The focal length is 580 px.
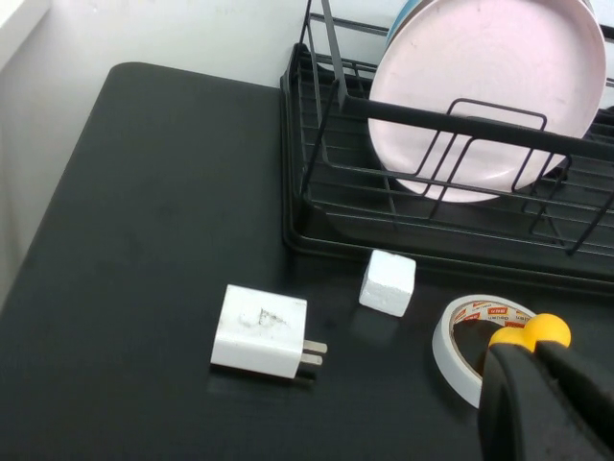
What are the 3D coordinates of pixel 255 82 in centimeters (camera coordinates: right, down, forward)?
(-5.6, -18.2, 67.7)

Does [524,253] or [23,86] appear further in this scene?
[23,86]

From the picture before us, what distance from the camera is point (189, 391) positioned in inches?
13.50

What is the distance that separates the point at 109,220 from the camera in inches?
17.37

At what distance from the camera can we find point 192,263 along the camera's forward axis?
16.72 inches

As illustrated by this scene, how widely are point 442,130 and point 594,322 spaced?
0.683 ft

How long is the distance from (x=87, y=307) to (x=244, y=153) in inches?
9.18

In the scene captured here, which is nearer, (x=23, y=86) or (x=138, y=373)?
(x=138, y=373)

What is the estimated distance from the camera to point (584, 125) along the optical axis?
0.518m

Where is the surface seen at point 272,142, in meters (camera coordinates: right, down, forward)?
(-0.030, -0.096, 0.579)

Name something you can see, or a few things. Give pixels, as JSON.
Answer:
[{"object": "tape ring", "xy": [460, 336]}]

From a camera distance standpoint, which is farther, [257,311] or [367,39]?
[367,39]

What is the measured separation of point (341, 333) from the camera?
40.3 centimetres

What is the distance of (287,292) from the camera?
42.2 cm

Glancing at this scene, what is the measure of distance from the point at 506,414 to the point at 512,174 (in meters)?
0.488

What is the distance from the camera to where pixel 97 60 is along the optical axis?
0.651m

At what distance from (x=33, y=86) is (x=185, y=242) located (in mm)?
360

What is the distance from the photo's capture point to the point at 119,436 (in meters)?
0.313
